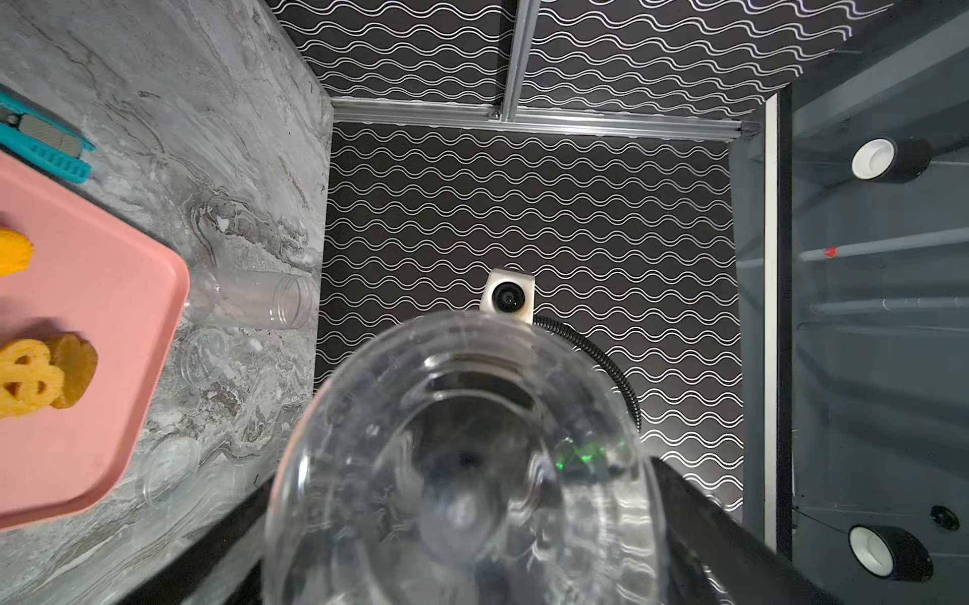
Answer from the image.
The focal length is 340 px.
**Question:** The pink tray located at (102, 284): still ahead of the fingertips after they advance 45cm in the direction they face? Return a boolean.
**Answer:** false

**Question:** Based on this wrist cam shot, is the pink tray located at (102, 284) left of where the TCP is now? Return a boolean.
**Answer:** true

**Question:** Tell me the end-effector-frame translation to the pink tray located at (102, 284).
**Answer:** 32.6cm left; 4.4cm down; 20.1cm forward

